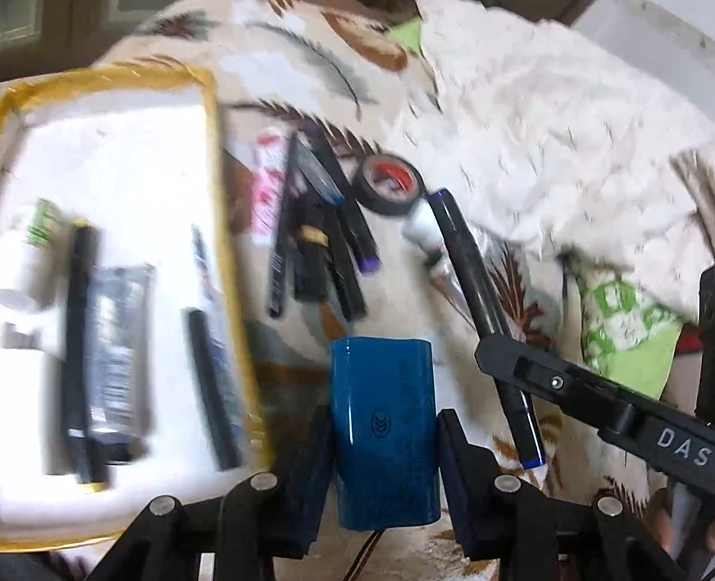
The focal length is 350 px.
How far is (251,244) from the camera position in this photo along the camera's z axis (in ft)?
0.69

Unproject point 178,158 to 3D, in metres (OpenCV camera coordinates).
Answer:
(-0.127, -0.095, 0.212)

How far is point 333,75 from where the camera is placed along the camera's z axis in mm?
341

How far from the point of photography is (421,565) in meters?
0.14

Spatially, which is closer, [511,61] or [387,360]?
[387,360]

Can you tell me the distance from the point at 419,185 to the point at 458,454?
0.761 feet

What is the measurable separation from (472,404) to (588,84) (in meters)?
0.41

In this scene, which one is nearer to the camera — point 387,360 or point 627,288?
point 387,360

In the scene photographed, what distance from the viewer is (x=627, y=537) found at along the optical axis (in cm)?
4.4

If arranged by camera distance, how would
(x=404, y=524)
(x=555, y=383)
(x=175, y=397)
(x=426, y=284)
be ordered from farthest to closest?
(x=426, y=284), (x=175, y=397), (x=555, y=383), (x=404, y=524)

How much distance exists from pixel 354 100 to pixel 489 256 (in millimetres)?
211

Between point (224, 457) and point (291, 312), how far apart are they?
0.300 feet

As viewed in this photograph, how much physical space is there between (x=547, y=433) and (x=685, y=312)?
0.710 feet

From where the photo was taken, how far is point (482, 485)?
0.253ft

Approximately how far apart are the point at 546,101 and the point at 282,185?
30.2 centimetres

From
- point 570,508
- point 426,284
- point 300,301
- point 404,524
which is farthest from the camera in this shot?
point 426,284

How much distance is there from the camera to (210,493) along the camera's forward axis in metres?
0.13

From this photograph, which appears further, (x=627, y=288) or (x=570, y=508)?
(x=627, y=288)

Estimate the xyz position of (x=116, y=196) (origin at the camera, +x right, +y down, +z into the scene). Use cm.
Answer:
(-15.6, -6.4, 18.2)

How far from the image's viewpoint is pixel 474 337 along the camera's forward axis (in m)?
0.25

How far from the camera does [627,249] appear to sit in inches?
10.02

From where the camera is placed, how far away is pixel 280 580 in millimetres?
123

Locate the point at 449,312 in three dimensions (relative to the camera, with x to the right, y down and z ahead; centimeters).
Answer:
(6.7, 1.6, 24.8)
